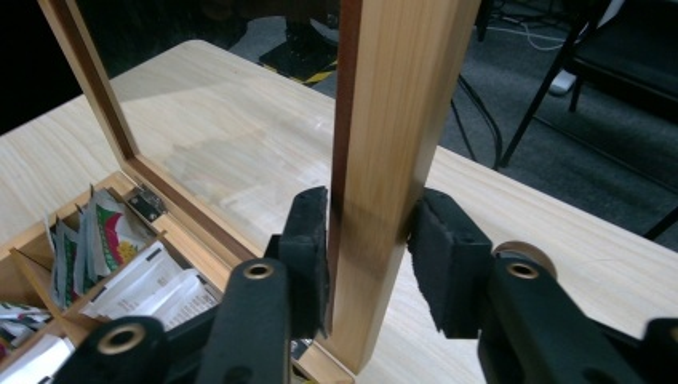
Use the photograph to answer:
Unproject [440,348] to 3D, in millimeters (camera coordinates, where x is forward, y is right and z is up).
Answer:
(244, 72, -110)

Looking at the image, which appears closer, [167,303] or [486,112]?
[167,303]

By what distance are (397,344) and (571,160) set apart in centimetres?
121.9

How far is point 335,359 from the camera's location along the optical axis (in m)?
0.173

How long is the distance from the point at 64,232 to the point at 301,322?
0.237m

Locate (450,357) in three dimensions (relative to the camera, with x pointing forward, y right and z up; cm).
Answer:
(24.0, 7.7, -11.5)

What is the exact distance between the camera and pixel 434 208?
8.6 cm

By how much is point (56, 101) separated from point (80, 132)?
46.5cm

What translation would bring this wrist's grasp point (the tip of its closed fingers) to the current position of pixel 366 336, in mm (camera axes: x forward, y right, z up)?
(27, 3, -52)

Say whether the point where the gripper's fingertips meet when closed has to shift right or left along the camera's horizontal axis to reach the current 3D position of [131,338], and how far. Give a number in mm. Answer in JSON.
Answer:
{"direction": "left", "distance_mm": 42}

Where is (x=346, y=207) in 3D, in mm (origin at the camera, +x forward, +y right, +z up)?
(94, 2, -4)

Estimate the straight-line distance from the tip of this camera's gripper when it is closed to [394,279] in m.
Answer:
0.026

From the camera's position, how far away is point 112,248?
0.748 ft

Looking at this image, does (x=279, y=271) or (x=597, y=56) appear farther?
(x=597, y=56)

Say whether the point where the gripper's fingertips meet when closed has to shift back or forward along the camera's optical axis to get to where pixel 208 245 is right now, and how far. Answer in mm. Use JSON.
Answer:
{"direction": "forward", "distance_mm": 101}

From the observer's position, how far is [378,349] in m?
0.245

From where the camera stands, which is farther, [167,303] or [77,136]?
[77,136]

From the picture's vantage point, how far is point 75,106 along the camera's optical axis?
446 millimetres

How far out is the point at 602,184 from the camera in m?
1.113

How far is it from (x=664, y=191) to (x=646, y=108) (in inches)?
19.08

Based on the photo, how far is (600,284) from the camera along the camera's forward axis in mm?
266

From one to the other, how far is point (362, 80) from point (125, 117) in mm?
202

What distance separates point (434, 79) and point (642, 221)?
4.309 ft

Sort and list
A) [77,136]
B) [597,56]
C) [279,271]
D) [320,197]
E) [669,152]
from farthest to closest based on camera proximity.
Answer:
[669,152] > [597,56] > [77,136] > [320,197] > [279,271]

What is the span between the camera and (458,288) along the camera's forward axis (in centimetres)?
7.3

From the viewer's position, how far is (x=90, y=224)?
0.226 meters

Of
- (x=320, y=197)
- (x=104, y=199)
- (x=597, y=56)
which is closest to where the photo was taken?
(x=320, y=197)
